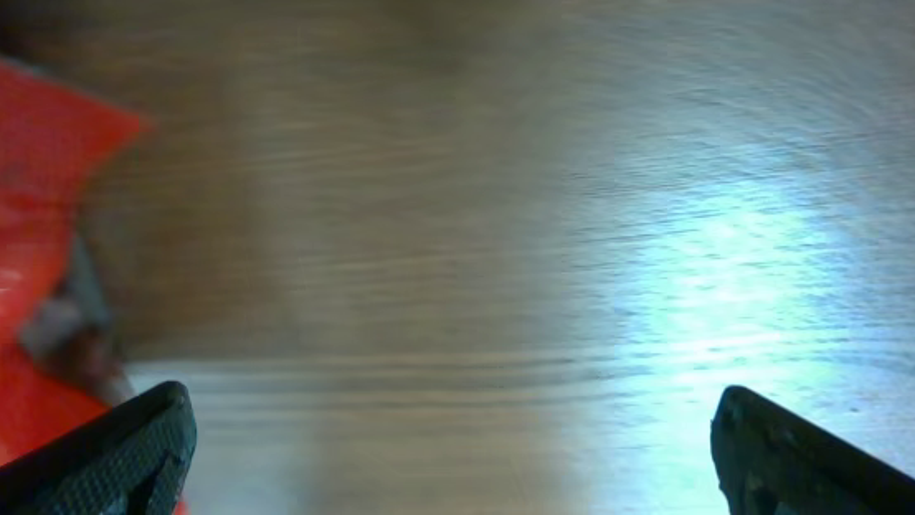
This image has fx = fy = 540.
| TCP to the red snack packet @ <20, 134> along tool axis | 5.3 cm |
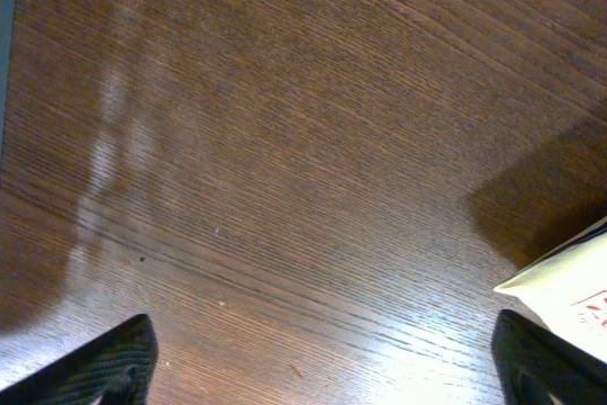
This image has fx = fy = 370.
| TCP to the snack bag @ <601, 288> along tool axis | 5.8 cm |
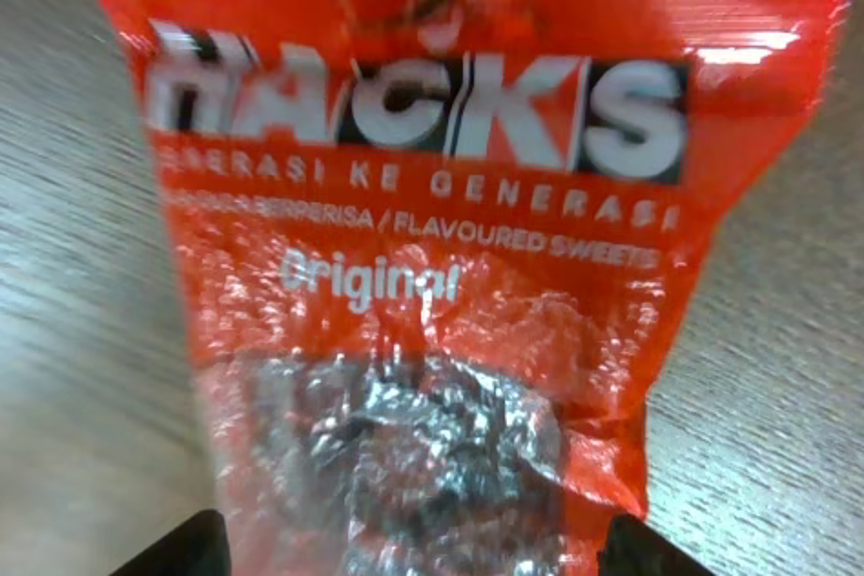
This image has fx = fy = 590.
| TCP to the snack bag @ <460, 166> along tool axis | 3.6 cm |
